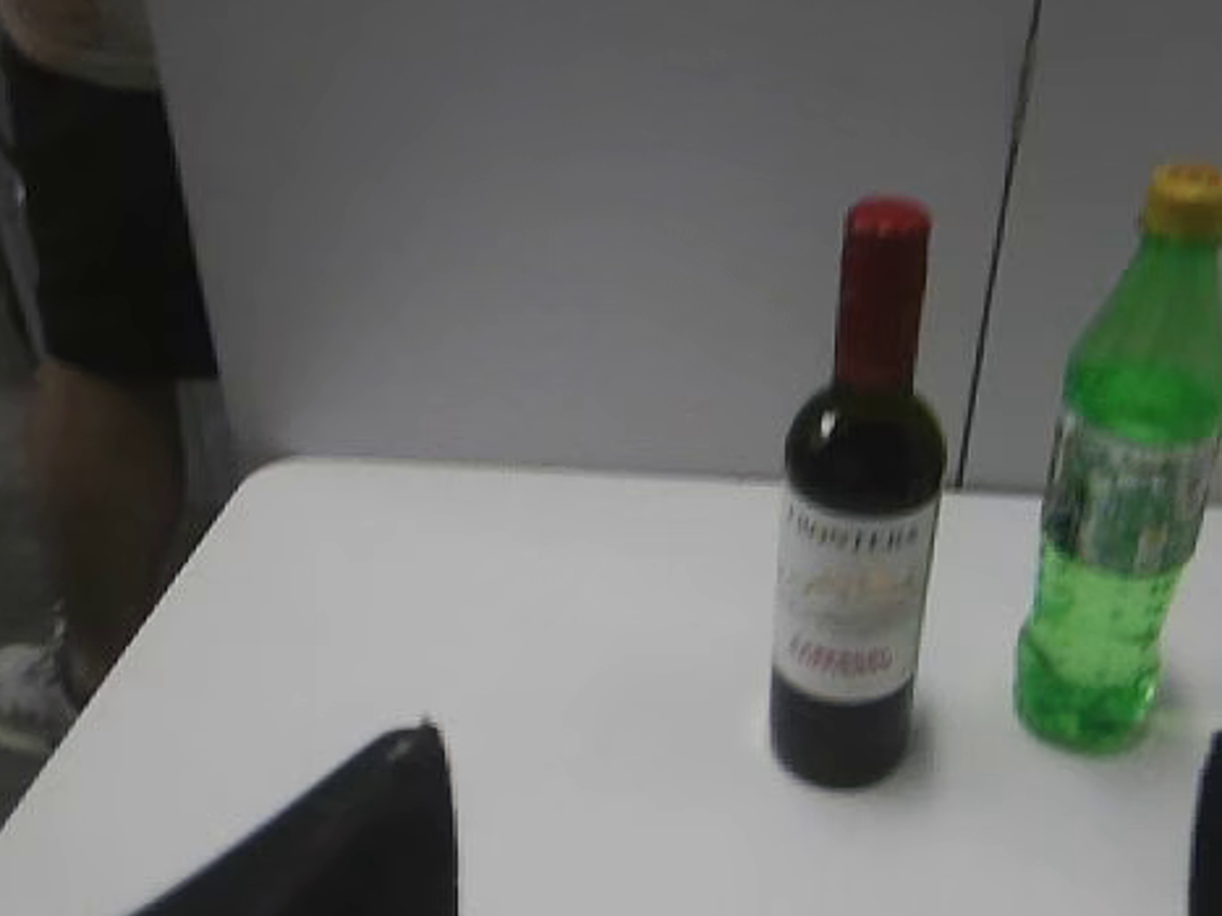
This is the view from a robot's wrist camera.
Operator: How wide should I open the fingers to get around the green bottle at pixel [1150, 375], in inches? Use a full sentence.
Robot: The physical width of the green bottle at pixel [1150, 375] comes out to 2.3 inches.
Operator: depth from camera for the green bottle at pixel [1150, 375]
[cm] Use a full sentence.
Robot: Seen from the camera, the green bottle at pixel [1150, 375] lies at a depth of 46.9 centimeters.
